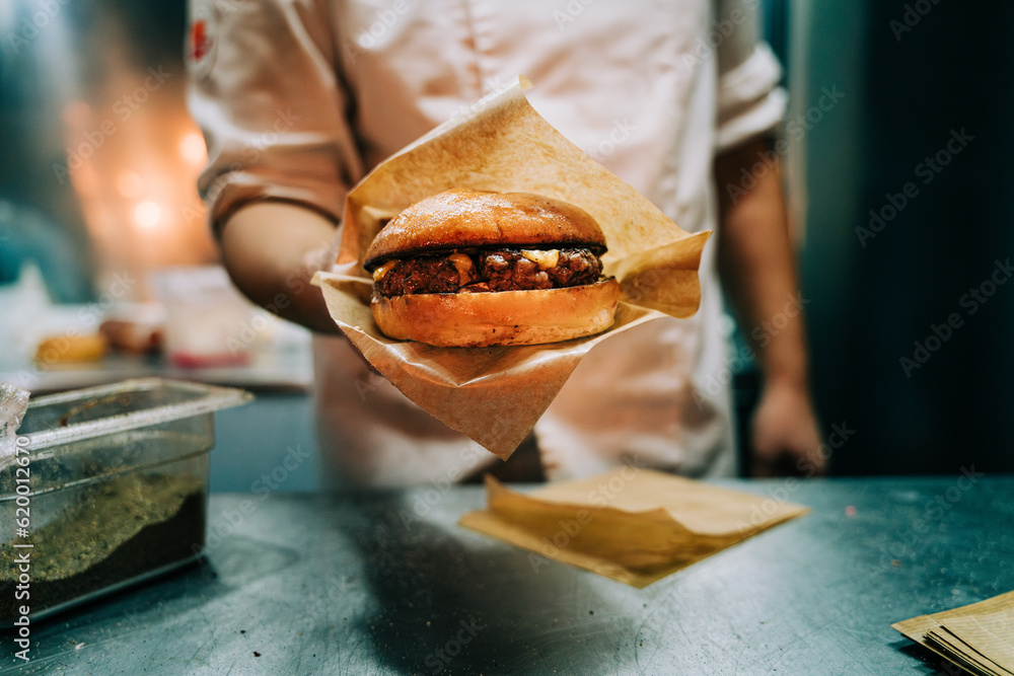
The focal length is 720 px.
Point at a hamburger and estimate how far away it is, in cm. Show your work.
Pixel: (491, 272)
Opposite edges: (367, 270), (614, 280)
Apparent size = √((614 - 367)² + (280 - 270)²) = 247 px
True size ≈ 11.4 cm
Depth = focal length × true size / apparent size = 720 × 11.4 / 247 = 33.2 cm
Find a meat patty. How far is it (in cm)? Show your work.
Pixel: (487, 273)
Opposite edges: (375, 279), (600, 267)
Apparent size = √((600 - 375)² + (279 - 267)²) = 225 px
True size ≈ 10.4 cm
Depth = focal length × true size / apparent size = 720 × 10.4 / 225 = 33.3 cm
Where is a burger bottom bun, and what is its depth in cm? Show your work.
Pixel: (498, 315)
Opposite edges: (376, 321), (616, 309)
Apparent size = √((616 - 376)² + (321 - 309)²) = 240 px
True size ≈ 10.8 cm
Depth = focal length × true size / apparent size = 720 × 10.8 / 240 = 32.4 cm
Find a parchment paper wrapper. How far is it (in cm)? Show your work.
Pixel: (506, 165)
Opposite edges: (375, 366), (616, 177)
Apparent size = √((616 - 375)² + (366 - 177)²) = 306 px
True size ≈ 15.0 cm
Depth = focal length × true size / apparent size = 720 × 15.0 / 306 = 35.3 cm
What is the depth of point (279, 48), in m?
0.484
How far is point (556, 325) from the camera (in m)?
0.328
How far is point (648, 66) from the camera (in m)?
0.511
